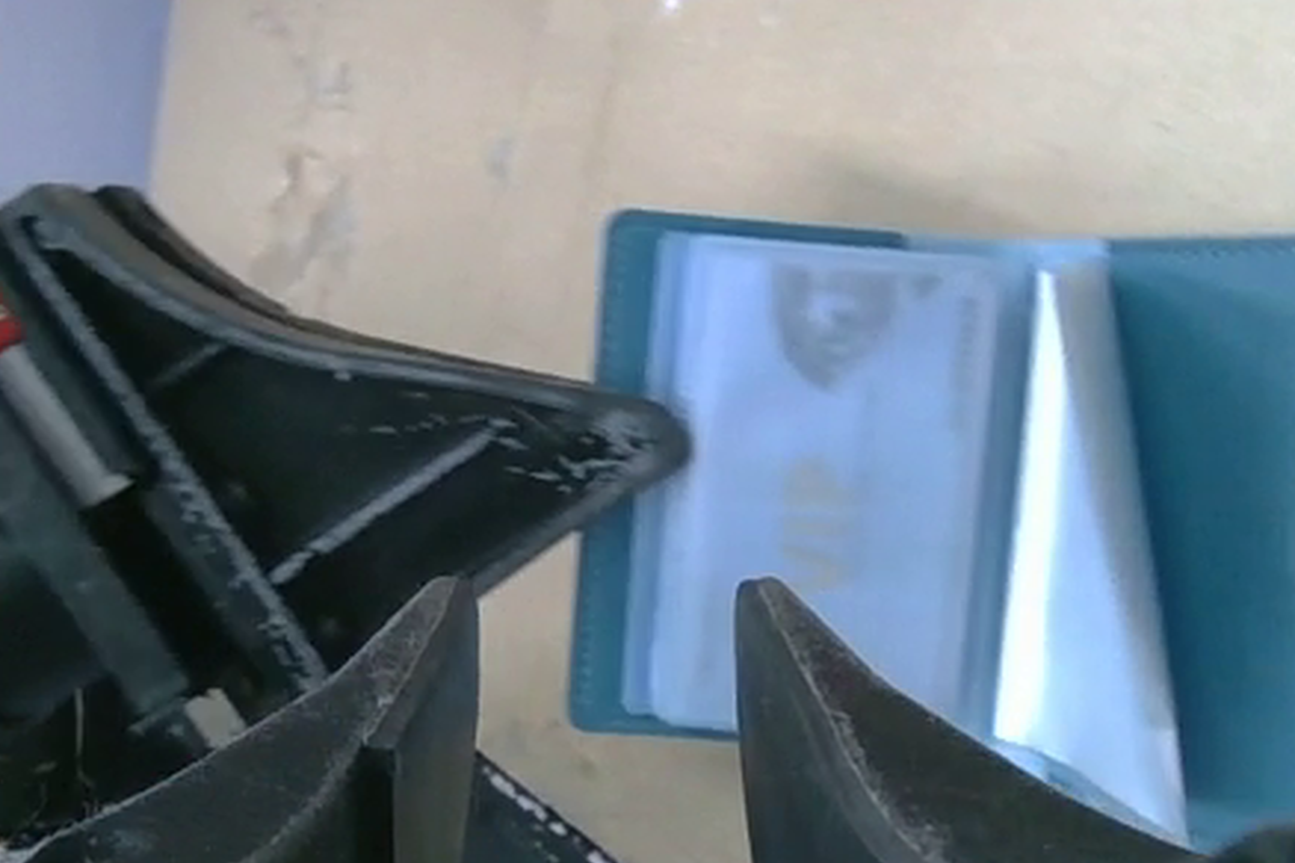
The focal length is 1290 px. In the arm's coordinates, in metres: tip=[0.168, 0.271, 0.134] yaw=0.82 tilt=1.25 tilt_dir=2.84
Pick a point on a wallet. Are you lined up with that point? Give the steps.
Wallet: pixel (1068, 459)
Spot straight below the gripper: (1143, 612)
Gap right in the image ≈ -0.013 m
Gap up in the image ≈ 0.027 m
Image right, in the arm's axes = (cos(yaw), sin(yaw)) = (cos(0.82), sin(0.82)) = (0.682, 0.731)
Image up, in the arm's axes = (-sin(yaw), cos(yaw)) = (-0.731, 0.682)
Move = gap right × image right + gap up × image up = -0.013 × (0.682, 0.731) + 0.027 × (-0.731, 0.682) = (-0.029, 0.009) m
New position = tip + move = (0.168, 0.271) + (-0.029, 0.009) = (0.139, 0.280) m
Distance to move = √((-0.029)² + 0.009²) = 0.030 m
Lined up (within 0.02 m)? 0.030 ≥ 0.02, so no
